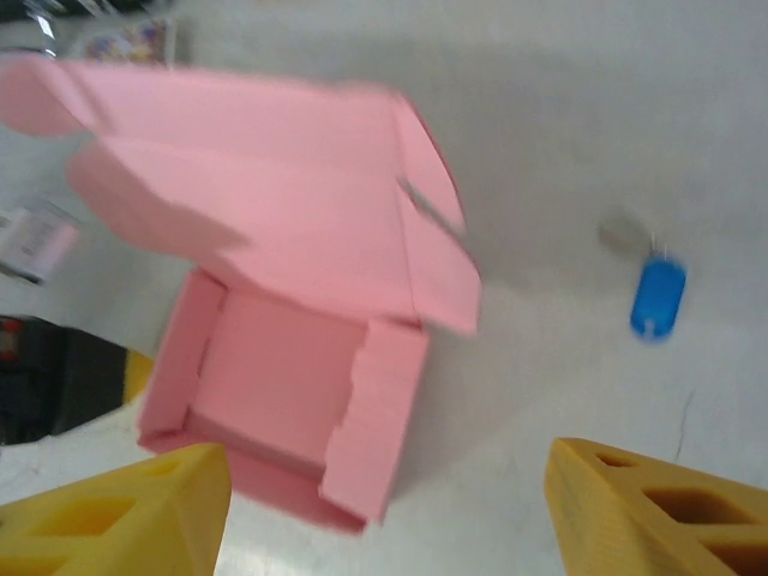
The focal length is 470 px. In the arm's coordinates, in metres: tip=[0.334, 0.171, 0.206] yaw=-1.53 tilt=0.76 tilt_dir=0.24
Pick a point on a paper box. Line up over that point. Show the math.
Paper box: at (270, 183)
Spot straight below the gripper: (448, 438)
Gap right in the picture ≈ -0.059 m
Gap up in the picture ≈ 0.103 m
Picture right, in the arm's axes = (cos(yaw), sin(yaw)) = (cos(-1.53), sin(-1.53)) = (0.041, -0.999)
Picture up, in the arm's axes = (-sin(yaw), cos(yaw)) = (0.999, 0.041)
Move = gap right × picture right + gap up × picture up = -0.059 × (0.041, -0.999) + 0.103 × (0.999, 0.041) = (0.100, 0.063) m
Goal = tip + move = (0.334, 0.171) + (0.100, 0.063) = (0.434, 0.234) m
Distance to move = √(0.100² + 0.063²) = 0.118 m
Lined up before the move (within 0.02 m)? 0.118 ≥ 0.02, so no
